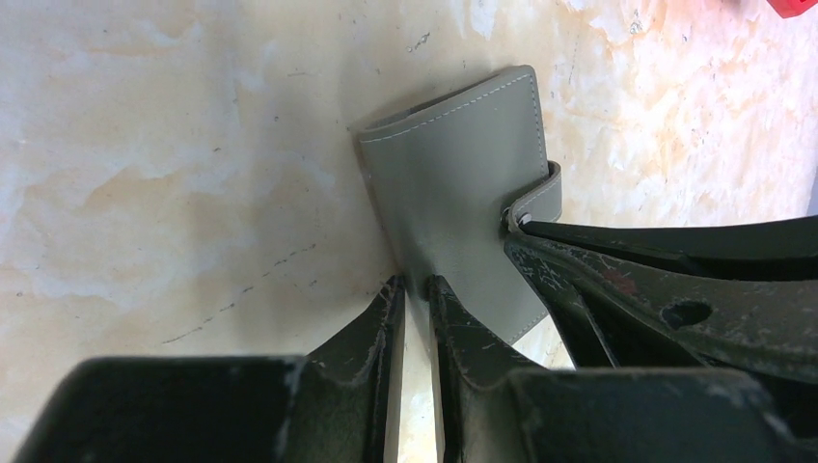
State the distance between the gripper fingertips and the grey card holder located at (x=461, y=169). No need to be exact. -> 2 inches.
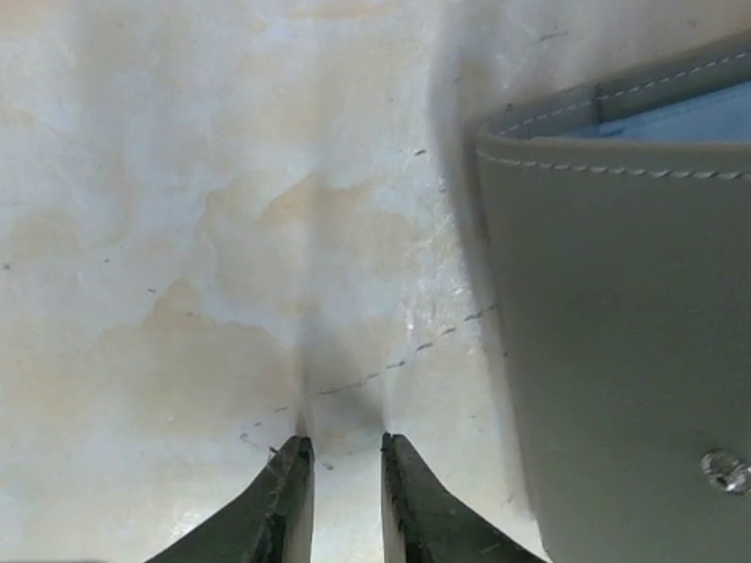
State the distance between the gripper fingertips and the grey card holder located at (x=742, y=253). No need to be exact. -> 3 inches.
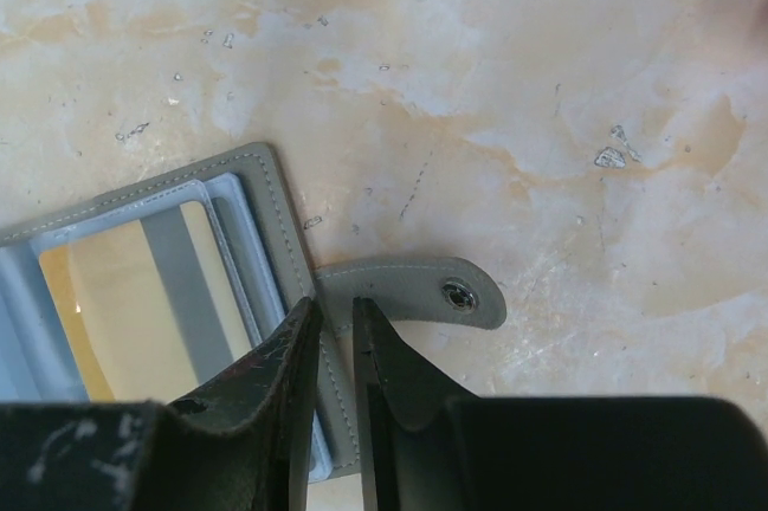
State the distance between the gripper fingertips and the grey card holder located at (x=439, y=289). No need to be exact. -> 1 inch.
